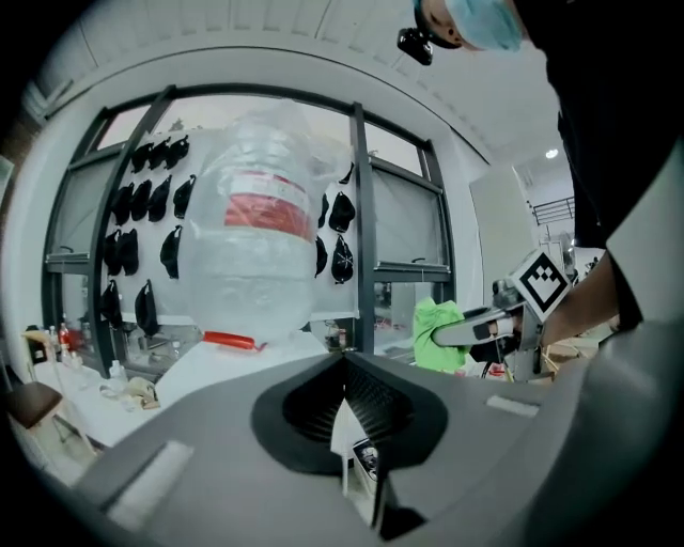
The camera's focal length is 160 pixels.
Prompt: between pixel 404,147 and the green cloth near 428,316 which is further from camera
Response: Probably pixel 404,147.

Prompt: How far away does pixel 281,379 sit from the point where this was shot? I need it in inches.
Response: Estimated at 2.6 inches.

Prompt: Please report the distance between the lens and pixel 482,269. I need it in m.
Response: Estimated at 1.000 metres.

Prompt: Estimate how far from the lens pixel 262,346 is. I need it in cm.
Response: 24.7 centimetres.

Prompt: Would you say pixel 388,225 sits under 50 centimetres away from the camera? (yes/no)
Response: no

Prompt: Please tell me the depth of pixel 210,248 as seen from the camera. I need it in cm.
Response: About 19.9 centimetres from the camera.

